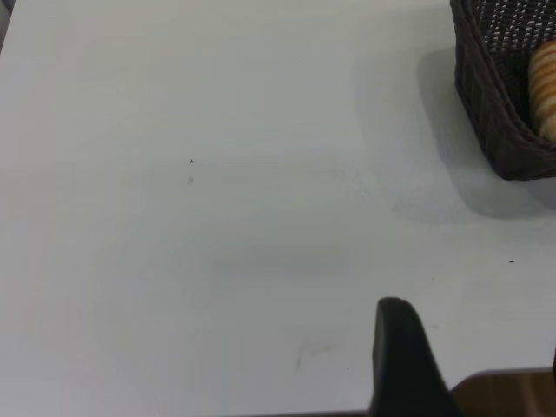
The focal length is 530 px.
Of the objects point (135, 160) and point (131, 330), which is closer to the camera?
point (131, 330)

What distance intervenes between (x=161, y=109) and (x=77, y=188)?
114 mm

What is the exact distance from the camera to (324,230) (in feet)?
1.570

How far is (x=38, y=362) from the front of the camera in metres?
0.433

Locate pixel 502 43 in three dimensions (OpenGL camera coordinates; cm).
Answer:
(22.5, 17.7, -55.2)

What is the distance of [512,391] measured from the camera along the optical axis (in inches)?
16.29

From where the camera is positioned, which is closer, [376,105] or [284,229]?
[284,229]

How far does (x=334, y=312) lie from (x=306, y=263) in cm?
4.9

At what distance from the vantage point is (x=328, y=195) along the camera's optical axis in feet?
1.623

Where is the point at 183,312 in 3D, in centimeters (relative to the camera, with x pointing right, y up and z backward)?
(-8.4, -8.2, -44.9)

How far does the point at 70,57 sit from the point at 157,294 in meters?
0.291

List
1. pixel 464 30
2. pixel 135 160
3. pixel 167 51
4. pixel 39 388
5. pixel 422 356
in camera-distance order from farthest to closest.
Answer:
pixel 167 51, pixel 135 160, pixel 464 30, pixel 39 388, pixel 422 356

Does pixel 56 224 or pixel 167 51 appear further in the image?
pixel 167 51

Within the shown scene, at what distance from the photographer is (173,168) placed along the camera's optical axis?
511 millimetres

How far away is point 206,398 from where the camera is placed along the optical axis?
41.7cm

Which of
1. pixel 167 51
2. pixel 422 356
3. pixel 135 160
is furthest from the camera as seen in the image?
pixel 167 51

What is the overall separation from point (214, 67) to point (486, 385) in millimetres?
399

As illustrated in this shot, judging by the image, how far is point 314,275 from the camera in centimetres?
46.0

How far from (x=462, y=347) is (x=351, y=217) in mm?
143

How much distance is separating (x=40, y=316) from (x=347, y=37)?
409 mm

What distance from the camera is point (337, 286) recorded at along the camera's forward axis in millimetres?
455

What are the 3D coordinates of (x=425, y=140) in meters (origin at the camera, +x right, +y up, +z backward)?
(0.137, 0.073, -0.518)

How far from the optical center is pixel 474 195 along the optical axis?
1.609ft
